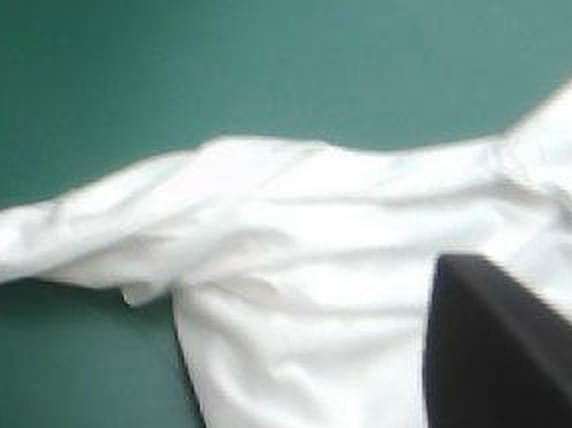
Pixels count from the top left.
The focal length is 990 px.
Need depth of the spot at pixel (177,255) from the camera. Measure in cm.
Roughly 50.8 cm
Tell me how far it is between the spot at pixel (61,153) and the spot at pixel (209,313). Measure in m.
Roughly 0.128 m
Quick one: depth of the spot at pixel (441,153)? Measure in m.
Roughly 0.568 m
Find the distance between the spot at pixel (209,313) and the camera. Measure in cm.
Roughly 52.5 cm
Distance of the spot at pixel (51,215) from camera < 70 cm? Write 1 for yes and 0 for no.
1
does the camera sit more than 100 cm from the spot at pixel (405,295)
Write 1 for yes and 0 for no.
0
